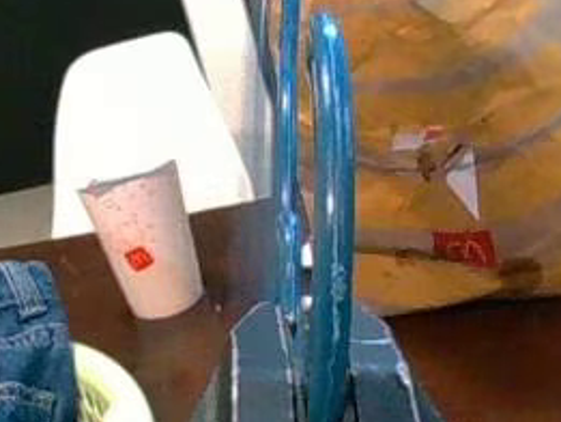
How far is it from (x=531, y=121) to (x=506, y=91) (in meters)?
0.03

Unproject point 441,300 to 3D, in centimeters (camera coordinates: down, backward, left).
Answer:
(5.7, -56.6, -10.1)

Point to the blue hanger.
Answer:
(289,82)

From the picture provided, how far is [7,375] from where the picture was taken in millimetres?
431

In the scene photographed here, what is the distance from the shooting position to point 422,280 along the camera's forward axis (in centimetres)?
56.7

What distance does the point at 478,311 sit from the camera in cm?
56.1

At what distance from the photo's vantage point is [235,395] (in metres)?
0.08

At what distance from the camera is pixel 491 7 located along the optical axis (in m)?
0.46

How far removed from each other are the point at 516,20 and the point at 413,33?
0.05 m

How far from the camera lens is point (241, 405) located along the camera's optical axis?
83 mm

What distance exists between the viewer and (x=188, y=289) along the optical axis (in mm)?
679

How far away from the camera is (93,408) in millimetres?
428

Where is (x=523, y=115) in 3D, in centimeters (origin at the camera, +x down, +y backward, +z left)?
(-5.1, -48.2, -13.0)
